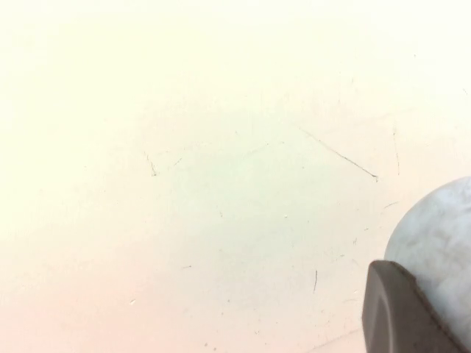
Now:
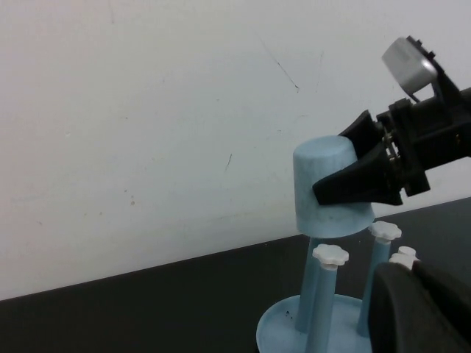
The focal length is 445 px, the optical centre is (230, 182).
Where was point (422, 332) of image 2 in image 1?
on the gripper
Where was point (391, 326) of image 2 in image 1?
on the gripper
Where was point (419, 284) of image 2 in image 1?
on the gripper
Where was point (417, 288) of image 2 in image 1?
on the gripper
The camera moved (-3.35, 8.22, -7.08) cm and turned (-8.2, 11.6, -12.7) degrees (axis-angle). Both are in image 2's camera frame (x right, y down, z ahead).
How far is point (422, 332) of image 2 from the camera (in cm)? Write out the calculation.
Match in image 1: it moves with the camera, so can't triangulate
Depth ≈ 8.1 cm
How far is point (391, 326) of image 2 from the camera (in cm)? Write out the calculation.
Match in image 1: it moves with the camera, so can't triangulate
Depth ≈ 9.5 cm
